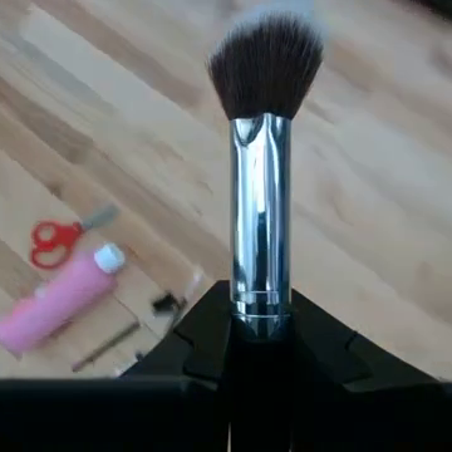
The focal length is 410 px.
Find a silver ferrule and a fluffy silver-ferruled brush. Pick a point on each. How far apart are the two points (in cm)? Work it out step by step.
Silver ferrule: at (259, 133), depth ≈ 8.3 cm
Fluffy silver-ferruled brush: at (265, 62), depth ≈ 8.2 cm
Gap in the image plane ≈ 1.4 cm
Depth gap = 8.3 - 8.2 = 0.1 cm
Distance = √(gap in the image plane² + depth gap²) = √(1.4² + 0.1²) = 1.4 cm
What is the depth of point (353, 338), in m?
0.07
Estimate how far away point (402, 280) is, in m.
0.41
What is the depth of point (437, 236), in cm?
40.0
